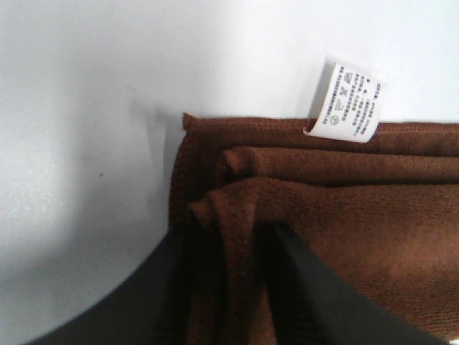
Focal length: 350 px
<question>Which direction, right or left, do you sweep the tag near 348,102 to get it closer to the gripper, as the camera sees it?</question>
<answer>left</answer>
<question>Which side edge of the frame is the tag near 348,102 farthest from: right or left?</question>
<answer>left</answer>
